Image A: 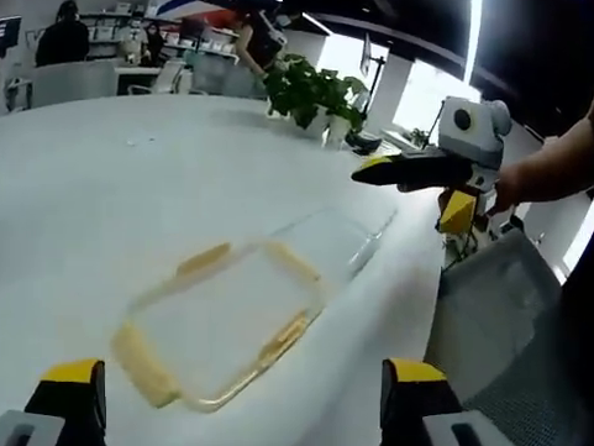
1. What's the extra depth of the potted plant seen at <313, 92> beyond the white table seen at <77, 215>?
55.8 cm.
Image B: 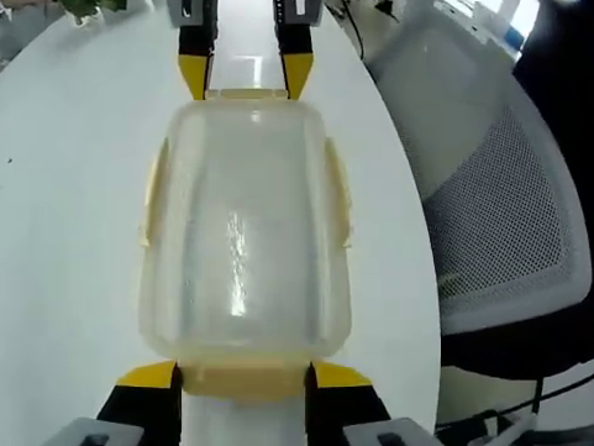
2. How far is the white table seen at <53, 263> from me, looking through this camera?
18.4 cm.
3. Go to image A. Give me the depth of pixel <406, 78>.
461.5 cm.
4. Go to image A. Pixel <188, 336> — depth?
17.3 cm.
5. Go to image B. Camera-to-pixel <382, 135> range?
31.0 cm.
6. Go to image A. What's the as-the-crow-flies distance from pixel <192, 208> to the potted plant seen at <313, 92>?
65.1 cm.
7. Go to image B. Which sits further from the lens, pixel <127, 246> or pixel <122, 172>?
Pixel <122, 172>.
